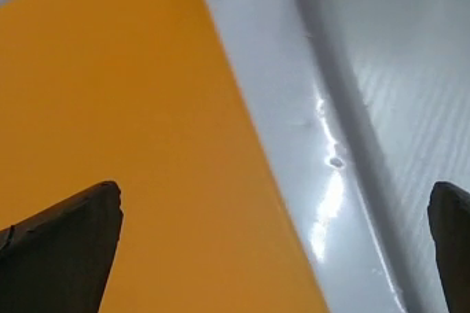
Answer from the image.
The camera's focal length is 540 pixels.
What is the forward (approach-axis) distance from the jaw tips to the folder at <160, 205>, in centimeters? Reply in plain English. For the fingertips to be even with the folder at <160, 205>, the arm must advance 6.0 cm.
gripper has to go left to reach the folder at <160, 205>? Return a boolean. True
